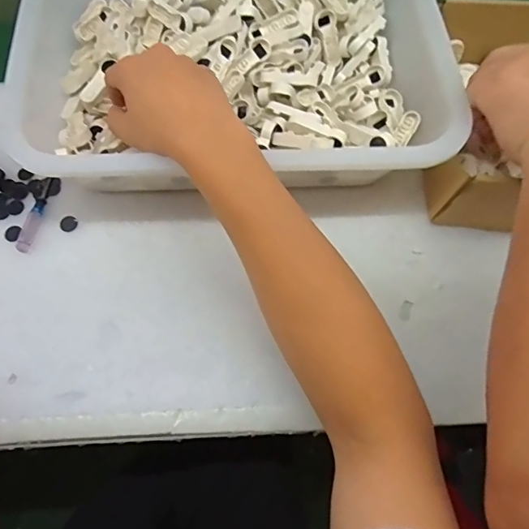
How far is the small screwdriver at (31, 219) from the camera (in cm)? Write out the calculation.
Opposite edges: (50, 178), (20, 252)
Physical size parallel to the image plane ≈ 6.9 cm
Size in the image = √((50 − 20)² + (252 − 178)²) = 80 px
Focal length ≈ 450 px
Depth = focal length × physical size ÷ size in the image = 450 × 6.9 ÷ 80 = 38.8 cm
